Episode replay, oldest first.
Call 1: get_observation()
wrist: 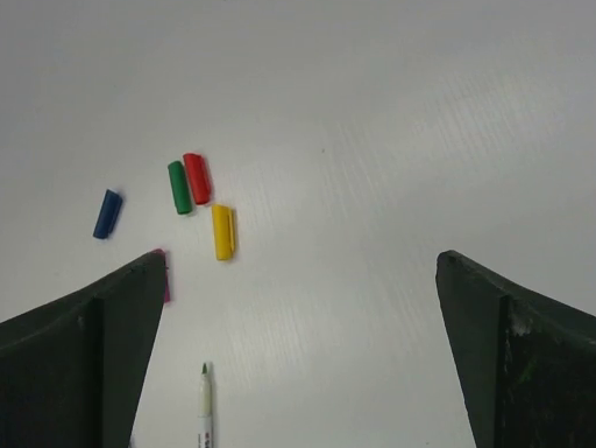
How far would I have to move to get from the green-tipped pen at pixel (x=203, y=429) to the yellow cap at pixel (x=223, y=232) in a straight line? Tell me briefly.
approx 0.140 metres
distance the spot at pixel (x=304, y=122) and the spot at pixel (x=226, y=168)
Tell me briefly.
Best guess: 0.071 metres.
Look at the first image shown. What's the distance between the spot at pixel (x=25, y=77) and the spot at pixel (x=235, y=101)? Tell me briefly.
Close to 0.267 metres.
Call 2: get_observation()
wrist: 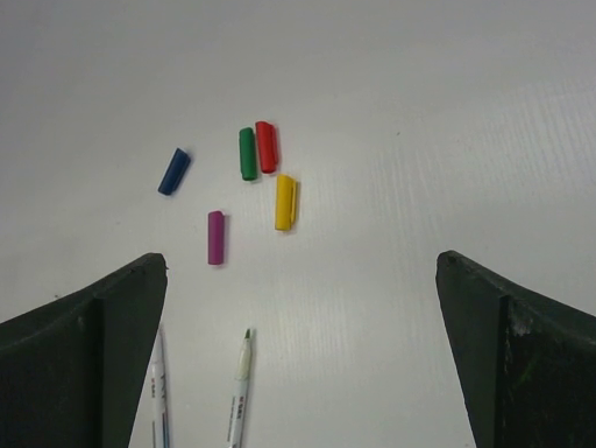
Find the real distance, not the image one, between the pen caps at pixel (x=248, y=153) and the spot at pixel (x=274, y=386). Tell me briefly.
roughly 0.175 metres
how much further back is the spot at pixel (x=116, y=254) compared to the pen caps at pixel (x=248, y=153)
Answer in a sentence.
That's about 0.061 metres.
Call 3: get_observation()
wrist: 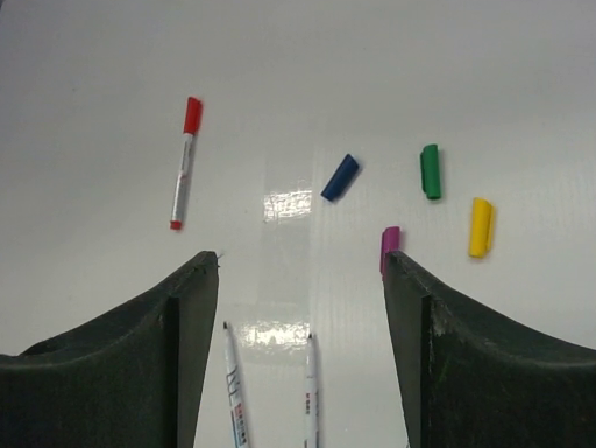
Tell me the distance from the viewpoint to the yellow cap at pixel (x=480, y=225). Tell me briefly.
Approximately 0.318 metres.
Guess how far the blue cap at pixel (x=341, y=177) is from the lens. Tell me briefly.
Around 0.377 metres.
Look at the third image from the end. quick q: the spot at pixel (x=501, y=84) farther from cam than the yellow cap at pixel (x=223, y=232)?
No
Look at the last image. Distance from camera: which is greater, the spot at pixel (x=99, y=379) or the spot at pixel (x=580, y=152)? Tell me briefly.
Probably the spot at pixel (x=580, y=152).
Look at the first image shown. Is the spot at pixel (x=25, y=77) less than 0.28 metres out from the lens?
No
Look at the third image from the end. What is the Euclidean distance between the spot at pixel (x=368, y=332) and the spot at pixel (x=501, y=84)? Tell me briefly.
roughly 0.175 metres
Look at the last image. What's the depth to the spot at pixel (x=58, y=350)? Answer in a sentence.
Its depth is about 0.072 metres.
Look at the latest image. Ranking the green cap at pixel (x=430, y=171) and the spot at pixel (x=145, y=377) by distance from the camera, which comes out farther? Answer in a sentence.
The green cap at pixel (x=430, y=171) is farther.
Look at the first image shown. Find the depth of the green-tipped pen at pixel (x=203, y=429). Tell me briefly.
0.326 metres, roughly.
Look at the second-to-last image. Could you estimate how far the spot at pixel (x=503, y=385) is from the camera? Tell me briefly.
0.102 metres from the camera.
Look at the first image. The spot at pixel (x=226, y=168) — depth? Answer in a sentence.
It's roughly 0.351 metres from the lens.
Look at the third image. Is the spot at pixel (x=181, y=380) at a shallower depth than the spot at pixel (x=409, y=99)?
Yes
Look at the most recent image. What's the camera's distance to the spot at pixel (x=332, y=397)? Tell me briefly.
About 0.343 metres.
